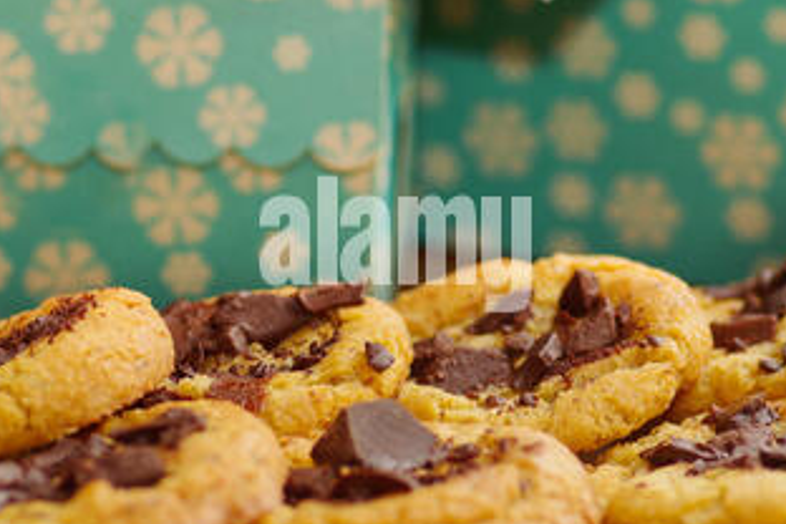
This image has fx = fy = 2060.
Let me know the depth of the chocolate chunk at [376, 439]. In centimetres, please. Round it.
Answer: ~39 cm.
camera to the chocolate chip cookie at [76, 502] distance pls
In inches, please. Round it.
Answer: ~14 in.
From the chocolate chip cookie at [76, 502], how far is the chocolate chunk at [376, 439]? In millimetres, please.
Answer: ~60 mm.
